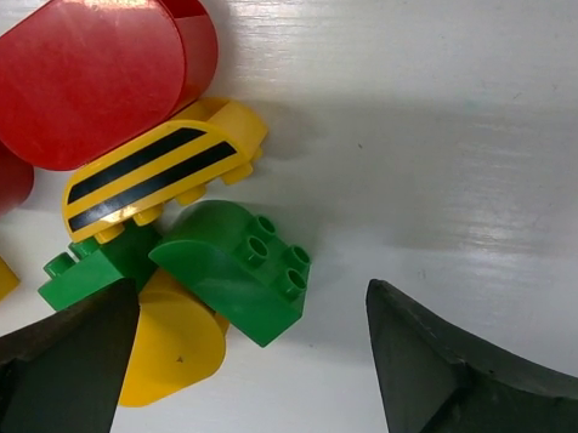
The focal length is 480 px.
<question>distance from the green brick at (89, 272) to the striped yellow wedge at (154, 172)?</question>
<answer>4.4 cm</answer>
<question>Before I pick it up, is the striped yellow wedge at (154, 172) wider than 4 cm? Answer yes or no.</question>
<answer>No</answer>
<question>What's the span of the striped yellow wedge at (154, 172) along its longest direction?</question>
<answer>6.6 cm</answer>
<question>depth from camera for the green rounded lego at (234, 269)</question>
<answer>14.2 cm</answer>
<question>What's the depth to the green brick at (89, 272)?</question>
<answer>15.1 cm</answer>
